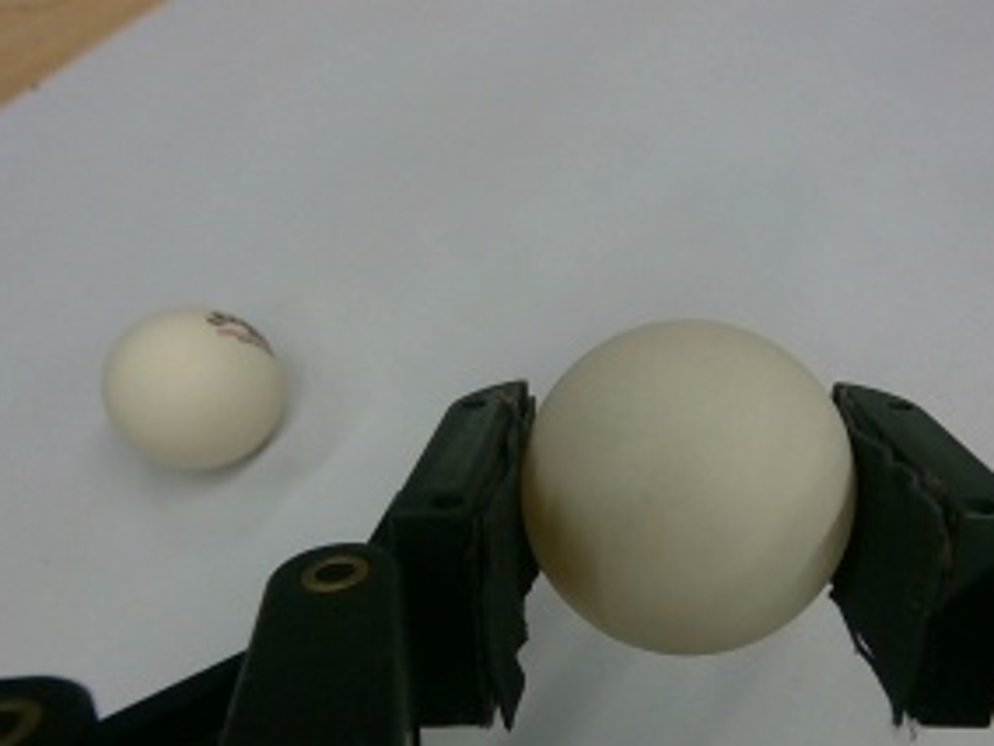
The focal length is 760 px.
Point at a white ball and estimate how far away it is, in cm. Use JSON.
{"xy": [194, 376], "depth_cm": 17.0}
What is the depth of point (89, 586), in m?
0.18
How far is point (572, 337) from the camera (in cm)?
21.4
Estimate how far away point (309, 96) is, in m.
0.26
